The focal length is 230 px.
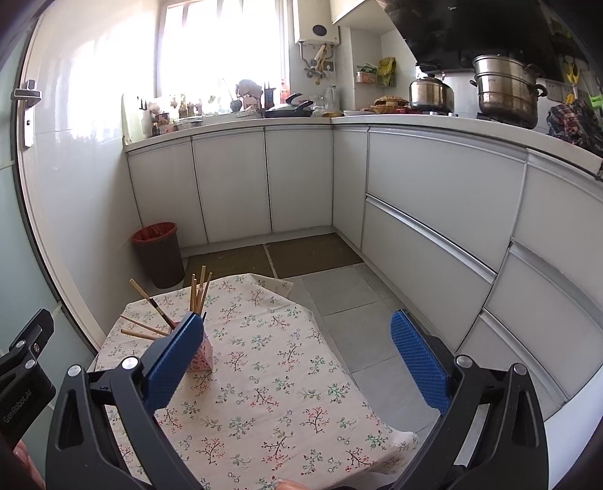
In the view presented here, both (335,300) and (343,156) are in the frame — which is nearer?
(335,300)

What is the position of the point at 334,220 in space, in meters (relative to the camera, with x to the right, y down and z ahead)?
(0.245, -0.189, 1.502)

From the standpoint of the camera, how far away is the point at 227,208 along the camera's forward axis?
1.31 m

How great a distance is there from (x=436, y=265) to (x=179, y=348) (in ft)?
2.62

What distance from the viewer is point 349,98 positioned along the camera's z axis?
1.44m

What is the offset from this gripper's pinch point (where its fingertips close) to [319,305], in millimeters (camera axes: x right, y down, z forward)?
(95, 212, 883)

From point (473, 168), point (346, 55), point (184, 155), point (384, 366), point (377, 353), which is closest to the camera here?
point (473, 168)

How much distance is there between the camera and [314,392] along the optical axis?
40.1 cm

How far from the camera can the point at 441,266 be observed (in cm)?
66.1

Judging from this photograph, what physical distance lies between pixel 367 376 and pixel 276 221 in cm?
103.9

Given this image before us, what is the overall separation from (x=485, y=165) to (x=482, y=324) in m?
0.44

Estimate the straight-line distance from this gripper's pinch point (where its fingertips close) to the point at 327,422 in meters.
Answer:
0.35

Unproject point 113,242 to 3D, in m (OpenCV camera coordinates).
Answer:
(-0.851, -0.031, 0.826)

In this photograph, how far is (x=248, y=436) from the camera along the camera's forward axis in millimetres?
313

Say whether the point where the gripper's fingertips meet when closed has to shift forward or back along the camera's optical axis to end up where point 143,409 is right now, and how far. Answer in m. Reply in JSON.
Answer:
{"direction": "back", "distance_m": 0.088}

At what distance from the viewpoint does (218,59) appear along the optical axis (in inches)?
52.30

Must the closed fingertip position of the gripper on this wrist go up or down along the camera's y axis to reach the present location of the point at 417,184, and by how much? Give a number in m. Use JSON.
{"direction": "up", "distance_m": 0.262}

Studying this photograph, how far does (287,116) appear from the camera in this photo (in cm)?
126.0

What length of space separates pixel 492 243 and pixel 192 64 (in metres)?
2.17

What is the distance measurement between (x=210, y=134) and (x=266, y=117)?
435 millimetres

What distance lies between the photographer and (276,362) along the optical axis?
0.47 meters

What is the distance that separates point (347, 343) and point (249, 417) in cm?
54.2

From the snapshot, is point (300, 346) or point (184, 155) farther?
point (184, 155)

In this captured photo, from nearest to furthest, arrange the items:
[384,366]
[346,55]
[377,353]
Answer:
[384,366] → [377,353] → [346,55]

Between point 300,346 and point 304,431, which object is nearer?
point 304,431

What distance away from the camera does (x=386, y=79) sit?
4.045ft

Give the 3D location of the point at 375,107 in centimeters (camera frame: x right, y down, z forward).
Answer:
(49.4, -88.8, 120.8)
